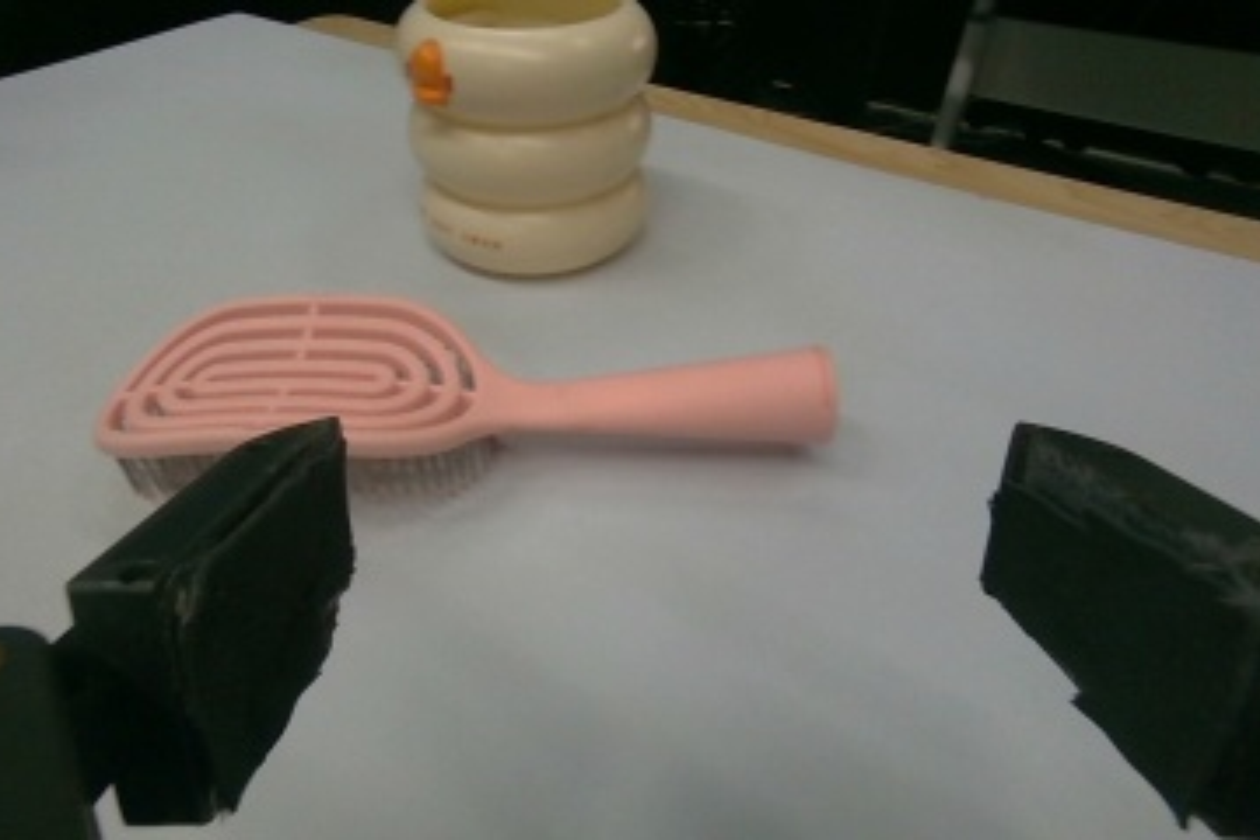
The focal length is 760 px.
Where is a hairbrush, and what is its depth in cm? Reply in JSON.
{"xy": [428, 393], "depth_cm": 23.4}
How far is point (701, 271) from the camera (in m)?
0.333
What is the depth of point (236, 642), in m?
0.068
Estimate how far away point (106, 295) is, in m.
0.321
